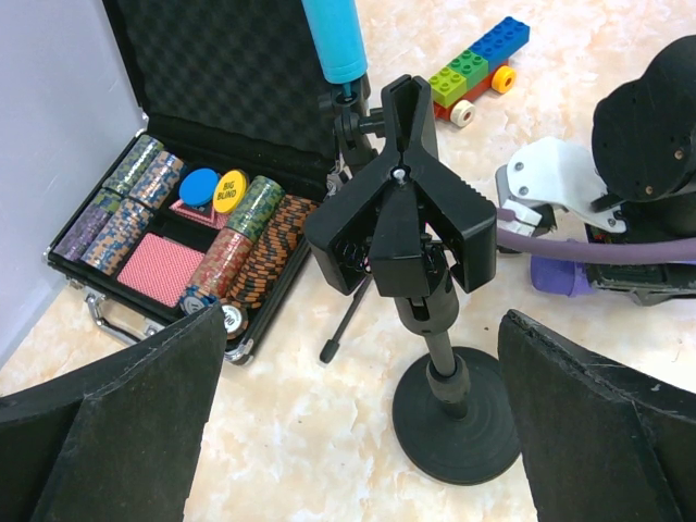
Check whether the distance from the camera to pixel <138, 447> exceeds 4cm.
Yes
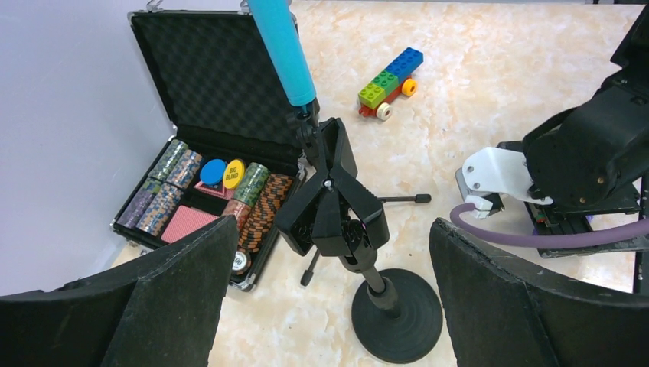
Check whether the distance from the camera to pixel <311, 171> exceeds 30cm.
Yes
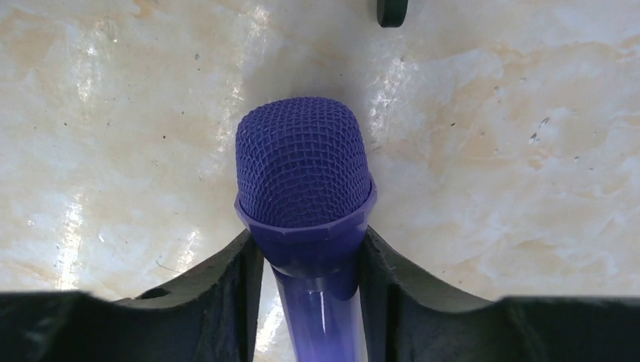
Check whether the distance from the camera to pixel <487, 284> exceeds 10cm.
Yes
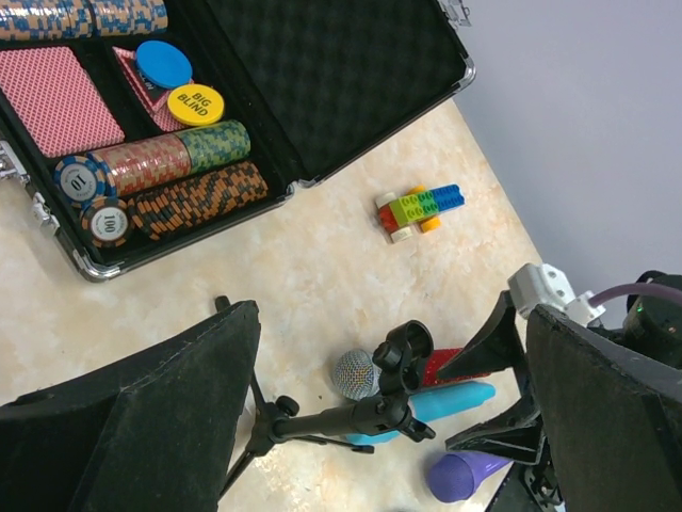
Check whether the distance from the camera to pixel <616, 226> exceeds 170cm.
No
